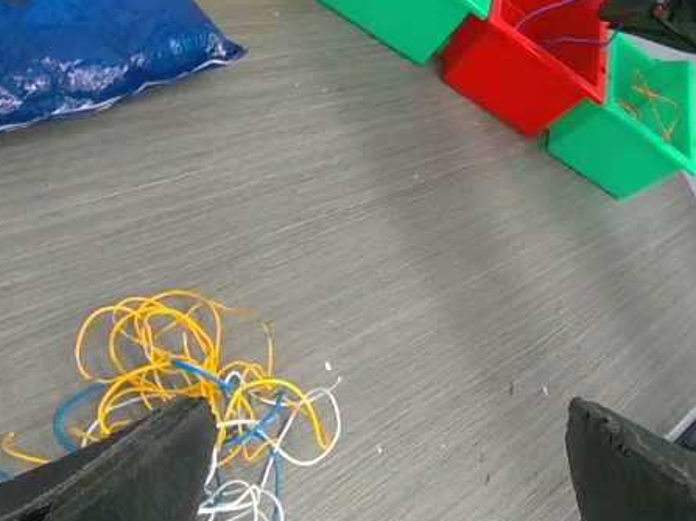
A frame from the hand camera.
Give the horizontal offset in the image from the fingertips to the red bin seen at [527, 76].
Right 10.6 cm
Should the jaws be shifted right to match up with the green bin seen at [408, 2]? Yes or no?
Yes
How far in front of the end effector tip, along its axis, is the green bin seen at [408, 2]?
39.0 cm
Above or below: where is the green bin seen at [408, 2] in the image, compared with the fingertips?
Above
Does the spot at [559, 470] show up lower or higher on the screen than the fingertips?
Lower
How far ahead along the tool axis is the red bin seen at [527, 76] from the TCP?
38.6 cm
